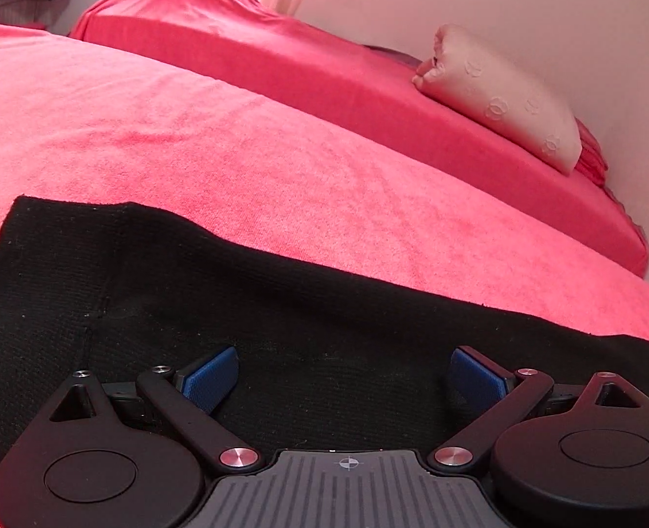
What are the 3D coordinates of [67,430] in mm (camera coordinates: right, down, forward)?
(-58, 37, 60)

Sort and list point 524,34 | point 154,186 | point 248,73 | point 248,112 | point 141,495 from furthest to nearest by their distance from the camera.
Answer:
point 524,34 → point 248,73 → point 248,112 → point 154,186 → point 141,495

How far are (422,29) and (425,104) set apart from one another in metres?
0.654

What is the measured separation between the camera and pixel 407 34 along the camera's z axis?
1152mm

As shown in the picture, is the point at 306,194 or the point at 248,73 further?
the point at 248,73

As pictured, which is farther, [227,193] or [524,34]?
[524,34]

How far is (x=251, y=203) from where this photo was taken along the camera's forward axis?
0.228m

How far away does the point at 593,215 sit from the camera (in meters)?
0.774

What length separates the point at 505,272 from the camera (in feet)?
0.912

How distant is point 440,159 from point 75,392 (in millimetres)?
792

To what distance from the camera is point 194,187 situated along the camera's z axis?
0.219 meters

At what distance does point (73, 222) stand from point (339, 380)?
0.477 ft

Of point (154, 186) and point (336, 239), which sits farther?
point (336, 239)

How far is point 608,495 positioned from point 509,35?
4.996 feet

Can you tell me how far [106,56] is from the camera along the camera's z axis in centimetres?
30.8

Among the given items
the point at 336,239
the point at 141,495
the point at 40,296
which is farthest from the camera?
the point at 336,239

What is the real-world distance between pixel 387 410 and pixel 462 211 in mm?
231

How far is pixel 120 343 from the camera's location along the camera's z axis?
0.123 meters

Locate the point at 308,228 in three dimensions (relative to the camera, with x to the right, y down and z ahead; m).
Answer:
(-0.010, -0.022, 0.233)

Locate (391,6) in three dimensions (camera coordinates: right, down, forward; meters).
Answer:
(0.234, -0.955, 1.092)

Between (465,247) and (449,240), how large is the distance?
15mm

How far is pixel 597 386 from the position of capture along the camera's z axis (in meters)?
0.076

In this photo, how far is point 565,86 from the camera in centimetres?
112.4
